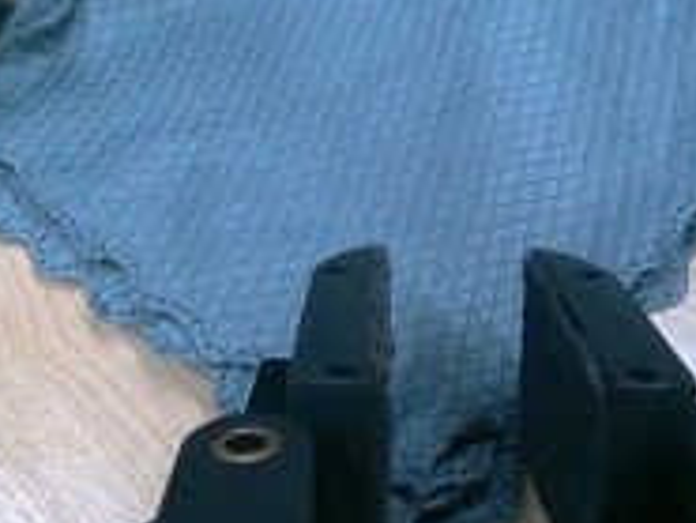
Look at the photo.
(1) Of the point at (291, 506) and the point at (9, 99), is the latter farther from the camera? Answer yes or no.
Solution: yes
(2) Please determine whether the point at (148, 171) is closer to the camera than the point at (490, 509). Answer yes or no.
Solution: no
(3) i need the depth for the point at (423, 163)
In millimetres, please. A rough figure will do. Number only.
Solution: 118
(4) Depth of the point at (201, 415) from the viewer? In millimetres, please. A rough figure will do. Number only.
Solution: 108
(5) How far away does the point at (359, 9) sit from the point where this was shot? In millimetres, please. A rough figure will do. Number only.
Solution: 140
